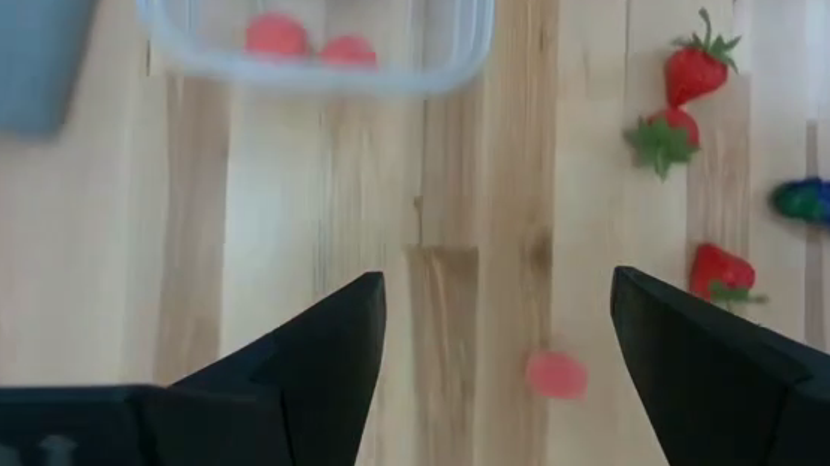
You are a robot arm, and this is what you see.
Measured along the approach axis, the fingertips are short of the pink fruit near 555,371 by 4.6 inches.
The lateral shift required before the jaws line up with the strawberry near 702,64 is 5.1 inches right.
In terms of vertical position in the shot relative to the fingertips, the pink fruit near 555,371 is further down.
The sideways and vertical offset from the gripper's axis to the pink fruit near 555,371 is 1.8 inches right and 4.5 inches down.
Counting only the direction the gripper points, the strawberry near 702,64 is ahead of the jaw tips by 7.3 inches.
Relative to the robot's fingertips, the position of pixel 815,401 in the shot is lower.
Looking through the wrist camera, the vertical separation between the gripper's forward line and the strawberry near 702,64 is 1.5 inches up.
